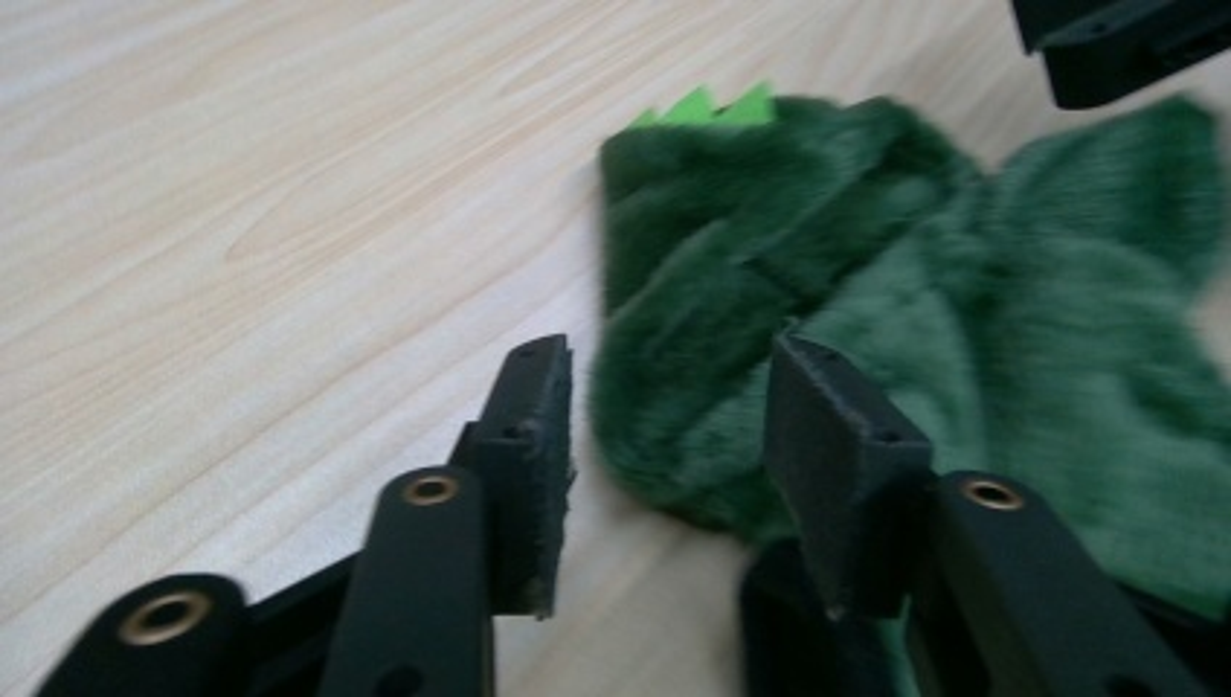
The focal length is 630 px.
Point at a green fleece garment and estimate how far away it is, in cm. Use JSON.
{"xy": [997, 288], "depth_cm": 12.9}
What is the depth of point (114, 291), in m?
0.162
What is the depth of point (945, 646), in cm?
6.7
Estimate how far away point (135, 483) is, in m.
0.139
